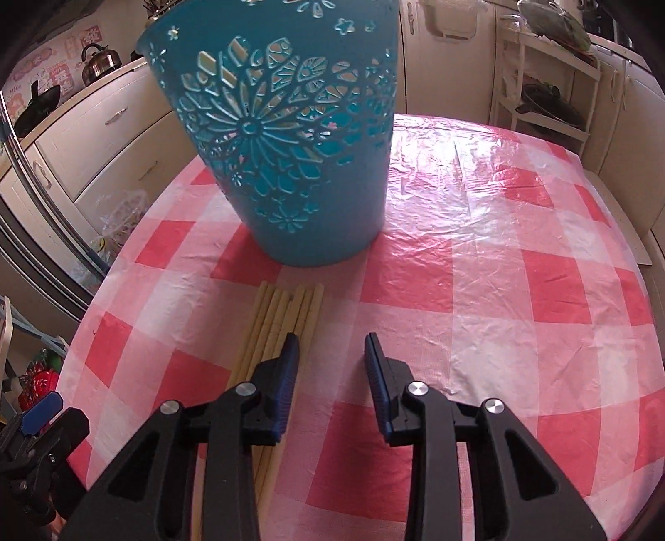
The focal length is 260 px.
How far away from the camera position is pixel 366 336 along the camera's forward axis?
0.390 ft

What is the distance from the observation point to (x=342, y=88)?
7.2 centimetres

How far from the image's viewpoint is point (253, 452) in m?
0.100

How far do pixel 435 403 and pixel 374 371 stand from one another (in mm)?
31

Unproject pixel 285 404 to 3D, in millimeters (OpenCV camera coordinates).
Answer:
(-17, 45, 82)

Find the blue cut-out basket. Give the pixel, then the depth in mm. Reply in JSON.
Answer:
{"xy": [291, 167], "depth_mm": 96}

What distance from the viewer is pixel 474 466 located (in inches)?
2.20

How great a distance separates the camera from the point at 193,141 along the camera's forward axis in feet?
0.311

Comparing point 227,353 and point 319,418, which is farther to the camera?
point 227,353

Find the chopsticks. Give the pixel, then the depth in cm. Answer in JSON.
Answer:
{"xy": [287, 321], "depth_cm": 14.2}

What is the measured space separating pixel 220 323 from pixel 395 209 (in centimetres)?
14.5

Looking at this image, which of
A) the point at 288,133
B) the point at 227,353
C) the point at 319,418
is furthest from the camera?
the point at 227,353

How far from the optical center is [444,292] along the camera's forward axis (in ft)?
0.452

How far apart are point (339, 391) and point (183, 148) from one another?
4.717 ft

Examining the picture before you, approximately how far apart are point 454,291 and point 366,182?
3.11 inches

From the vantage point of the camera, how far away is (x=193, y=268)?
0.178 meters

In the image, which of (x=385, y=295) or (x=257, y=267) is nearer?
(x=385, y=295)

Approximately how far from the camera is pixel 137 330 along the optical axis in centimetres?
15.1

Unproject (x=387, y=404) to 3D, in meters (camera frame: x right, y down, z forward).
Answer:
(0.018, 0.041, 0.075)
